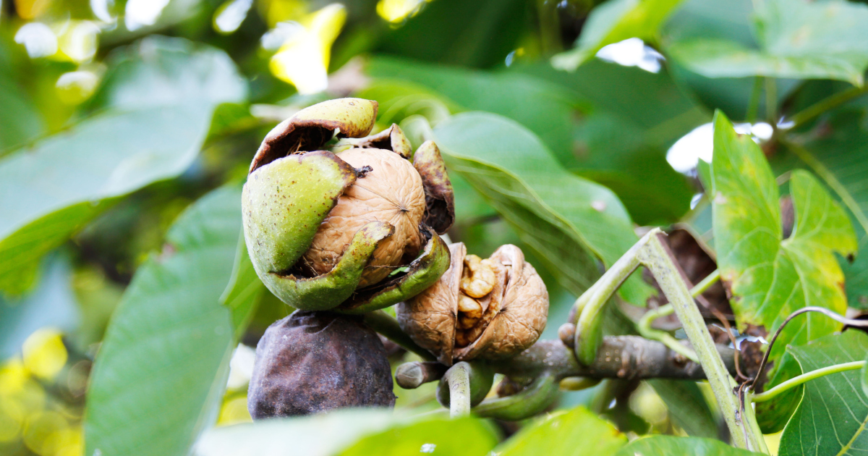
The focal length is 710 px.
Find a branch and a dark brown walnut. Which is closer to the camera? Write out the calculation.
Branch: at (607, 361), depth ≈ 22.3 cm
Dark brown walnut: at (318, 368), depth ≈ 18.2 cm
Comparison: 18.2 < 22.3
Closer to the camera: dark brown walnut
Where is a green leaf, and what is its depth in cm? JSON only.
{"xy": [765, 247], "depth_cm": 23.6}
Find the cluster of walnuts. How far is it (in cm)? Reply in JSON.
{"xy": [367, 262], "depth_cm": 17.3}
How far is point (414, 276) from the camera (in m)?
0.18
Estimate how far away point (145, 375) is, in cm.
30.6
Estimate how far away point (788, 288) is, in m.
0.23
